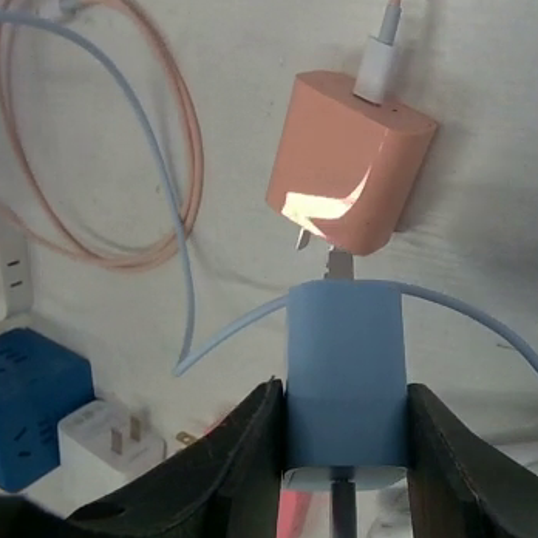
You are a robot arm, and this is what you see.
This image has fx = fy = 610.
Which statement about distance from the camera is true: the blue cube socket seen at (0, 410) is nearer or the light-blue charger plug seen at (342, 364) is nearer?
the light-blue charger plug is nearer
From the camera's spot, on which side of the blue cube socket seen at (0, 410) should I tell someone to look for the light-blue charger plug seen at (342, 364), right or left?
right
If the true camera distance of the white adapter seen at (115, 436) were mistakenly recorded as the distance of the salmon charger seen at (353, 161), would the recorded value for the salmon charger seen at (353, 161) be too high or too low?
too high
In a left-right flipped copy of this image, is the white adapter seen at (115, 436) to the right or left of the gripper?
right
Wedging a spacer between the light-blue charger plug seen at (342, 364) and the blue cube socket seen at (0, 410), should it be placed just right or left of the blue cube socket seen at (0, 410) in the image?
right
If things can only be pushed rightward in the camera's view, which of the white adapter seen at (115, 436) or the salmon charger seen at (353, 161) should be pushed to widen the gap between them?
the salmon charger
